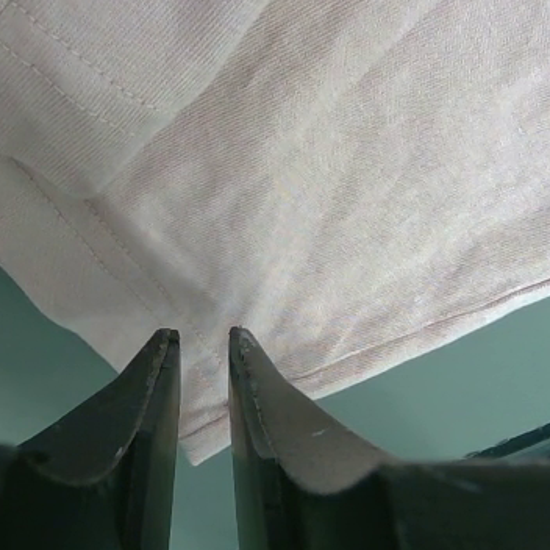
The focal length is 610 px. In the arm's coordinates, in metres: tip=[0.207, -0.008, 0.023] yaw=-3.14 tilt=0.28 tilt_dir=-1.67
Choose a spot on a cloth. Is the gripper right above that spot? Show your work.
Cloth: pixel (349, 125)
Where the gripper would land: (201, 311)
Error right in the picture: about 0.033 m
Error up in the picture: about 0.050 m
Picture right, in the arm's axes = (cos(yaw), sin(yaw)) = (cos(-3.14), sin(-3.14)) = (-1.000, -0.002)
Picture up, in the arm's axes = (-sin(yaw), cos(yaw)) = (0.002, -1.000)
Move = error right * picture right + error up * picture up = 0.033 * (-1.000, -0.002) + 0.050 * (0.002, -1.000) = (-0.033, -0.050) m
Goal = tip + move = (0.207, -0.008) + (-0.033, -0.050) = (0.174, -0.058) m
Distance to move = sqrt((-0.033)^2 + (-0.050)^2) = 0.060 m
Lined up (within 0.02 m)? 0.060 >= 0.02, so no
